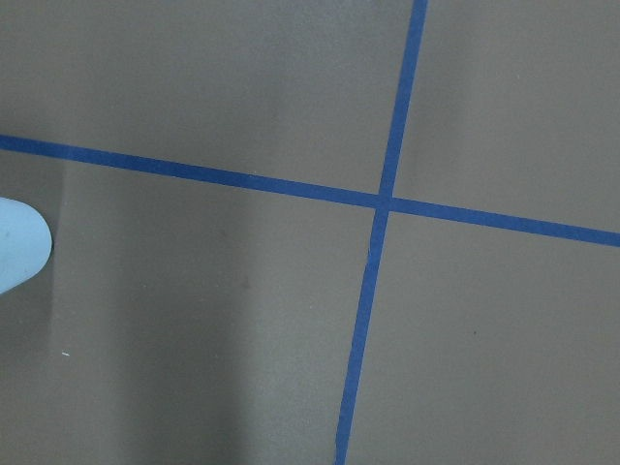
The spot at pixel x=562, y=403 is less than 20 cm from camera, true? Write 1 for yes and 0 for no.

0

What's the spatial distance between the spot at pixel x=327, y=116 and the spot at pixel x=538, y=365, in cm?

The actual distance between the spot at pixel x=327, y=116 and the spot at pixel x=538, y=365 is close to 24.1 cm.

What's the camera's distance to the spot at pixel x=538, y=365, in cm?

The estimated depth of the spot at pixel x=538, y=365 from the camera is 33.4 cm.

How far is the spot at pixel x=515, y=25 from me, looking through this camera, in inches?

The distance from the camera to the spot at pixel x=515, y=25 is 12.3 in.

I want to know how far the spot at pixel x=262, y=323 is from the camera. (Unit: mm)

Along the camera's viewing axis, the spot at pixel x=262, y=323 is 324 mm out.

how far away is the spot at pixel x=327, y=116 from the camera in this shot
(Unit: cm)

Measured from the camera, the spot at pixel x=327, y=116 is 31.3 cm away.

